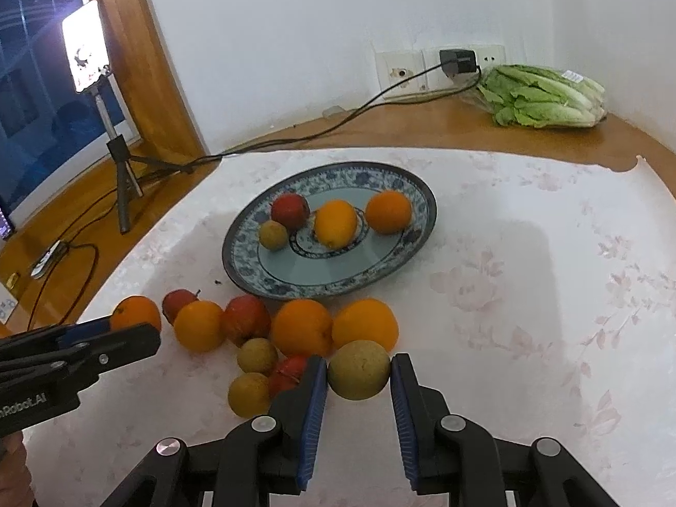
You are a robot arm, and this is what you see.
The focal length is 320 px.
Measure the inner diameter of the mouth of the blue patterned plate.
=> 16.1 cm
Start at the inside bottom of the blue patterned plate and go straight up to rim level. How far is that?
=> 1.4 cm
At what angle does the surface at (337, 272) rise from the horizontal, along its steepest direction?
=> 3°
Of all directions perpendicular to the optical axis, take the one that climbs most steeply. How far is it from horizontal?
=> 49°
